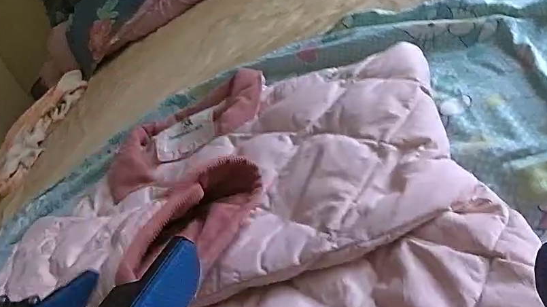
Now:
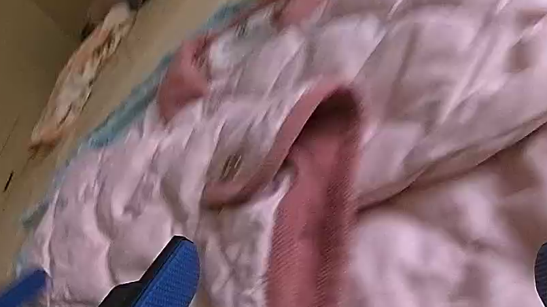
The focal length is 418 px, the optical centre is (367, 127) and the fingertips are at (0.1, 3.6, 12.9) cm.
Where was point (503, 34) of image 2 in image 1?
[390, 157]
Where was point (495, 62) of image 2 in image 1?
[380, 179]
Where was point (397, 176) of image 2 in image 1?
[295, 263]
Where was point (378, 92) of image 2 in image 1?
[289, 197]
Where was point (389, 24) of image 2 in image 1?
[302, 140]
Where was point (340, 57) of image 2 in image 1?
[263, 163]
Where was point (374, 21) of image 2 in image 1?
[292, 136]
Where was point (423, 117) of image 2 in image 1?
[320, 219]
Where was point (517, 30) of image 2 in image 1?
[401, 154]
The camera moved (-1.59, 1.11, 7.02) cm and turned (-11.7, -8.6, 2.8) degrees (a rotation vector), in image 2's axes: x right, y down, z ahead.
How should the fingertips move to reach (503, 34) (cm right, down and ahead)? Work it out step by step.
Match in image 1: (390, 157)
Lens distortion: too large to triangulate
Estimated depth: about 20.8 cm
Right of the camera: about 7.2 cm
Down from the camera: about -4.9 cm
Offset = (right, down, depth) - fingertips = (7.2, -4.9, 20.8) - (0.1, 3.6, 12.9) = (7.1, -8.5, 7.9) cm
Between the fingers? no
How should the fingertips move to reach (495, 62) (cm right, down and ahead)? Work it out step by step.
Match in image 1: (380, 179)
Lens distortion: too large to triangulate
Estimated depth: about 20.1 cm
Right of the camera: about 6.4 cm
Down from the camera: about -3.3 cm
Offset = (right, down, depth) - fingertips = (6.4, -3.3, 20.1) - (0.1, 3.6, 12.9) = (6.3, -6.9, 7.2) cm
Between the fingers? no
